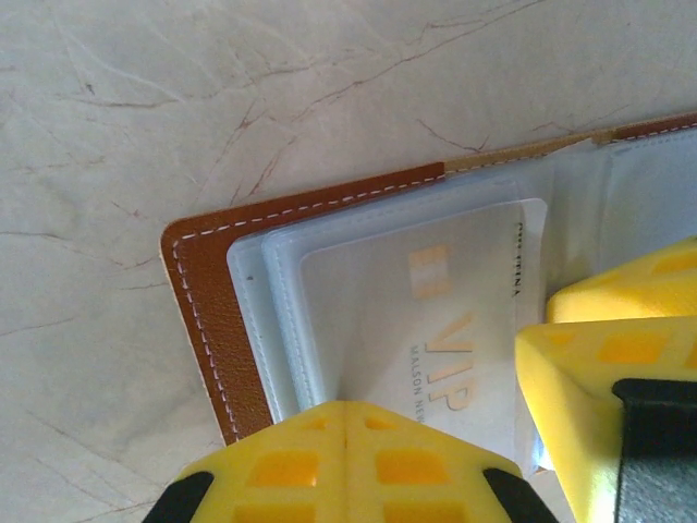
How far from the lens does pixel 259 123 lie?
0.08 metres

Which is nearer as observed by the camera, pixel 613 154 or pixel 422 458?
pixel 422 458

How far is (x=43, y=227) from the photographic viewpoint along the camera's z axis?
7.4 centimetres

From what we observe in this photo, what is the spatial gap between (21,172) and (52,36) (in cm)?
2.2

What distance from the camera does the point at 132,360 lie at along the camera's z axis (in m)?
0.09

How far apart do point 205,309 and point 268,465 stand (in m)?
0.03

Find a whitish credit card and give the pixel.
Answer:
(436,316)

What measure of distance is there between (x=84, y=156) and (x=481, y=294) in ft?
0.27

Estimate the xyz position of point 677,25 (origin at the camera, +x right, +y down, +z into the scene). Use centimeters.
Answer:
(7.6, -5.3, 9.6)

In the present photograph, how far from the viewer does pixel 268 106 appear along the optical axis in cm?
7.8

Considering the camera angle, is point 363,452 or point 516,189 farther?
point 516,189

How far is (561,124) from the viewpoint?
0.316ft

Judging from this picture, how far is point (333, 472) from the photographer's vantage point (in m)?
0.06

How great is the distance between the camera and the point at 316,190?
0.278ft

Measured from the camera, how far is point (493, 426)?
109mm

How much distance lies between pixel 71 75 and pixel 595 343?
10.1 centimetres

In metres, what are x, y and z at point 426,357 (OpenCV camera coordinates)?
(0.019, 0.021, 0.096)
